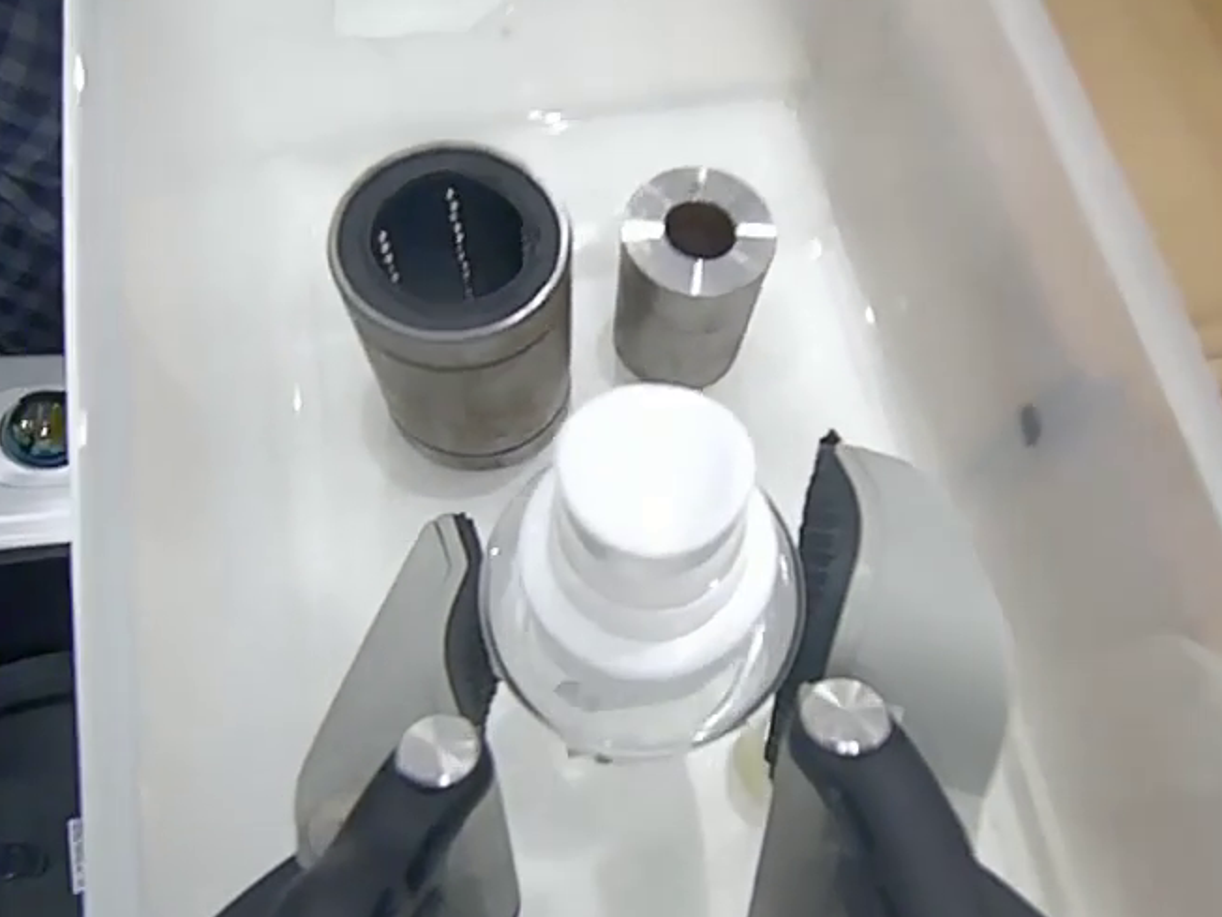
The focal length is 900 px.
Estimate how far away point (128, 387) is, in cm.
15.0
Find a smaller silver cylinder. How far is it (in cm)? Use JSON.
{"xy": [688, 289], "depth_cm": 21.0}
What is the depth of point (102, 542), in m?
0.137
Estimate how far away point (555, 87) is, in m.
0.273
